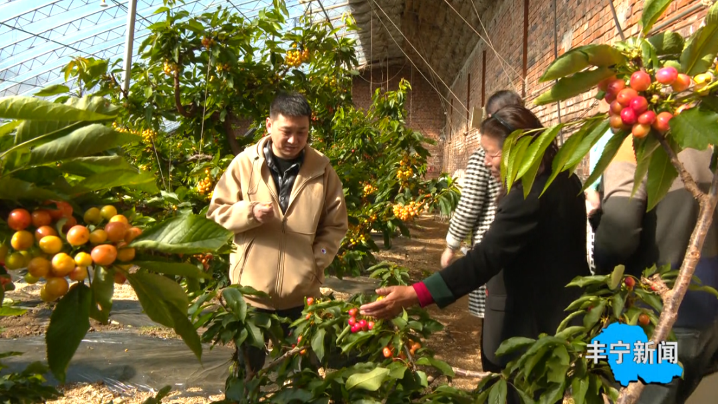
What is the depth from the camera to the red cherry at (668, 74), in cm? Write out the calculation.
Edges: (655, 75), (677, 75)
Real span across the line of sight ≈ 2.7 cm
Span in pixels = 677 − 655 = 22 px
Focal length ≈ 500 px
Distance = focal length × real span ÷ span in pixels = 500 × 2.7 ÷ 22 = 61.4 cm
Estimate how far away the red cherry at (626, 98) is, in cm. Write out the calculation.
Edges: (633, 89), (619, 103)
Real span across the line of sight ≈ 2.4 cm
Span in pixels = √((633 − 619)² + (103 − 89)²) = 20 px
Distance = focal length × real span ÷ span in pixels = 500 × 2.4 ÷ 20 = 60.0 cm
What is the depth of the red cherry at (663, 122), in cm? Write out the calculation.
Edges: (667, 111), (660, 132)
Real span across the line of sight ≈ 2.7 cm
Span in pixels = √((667 − 660)² + (132 − 111)²) = 22 px
Distance = focal length × real span ÷ span in pixels = 500 × 2.7 ÷ 22 = 61.4 cm
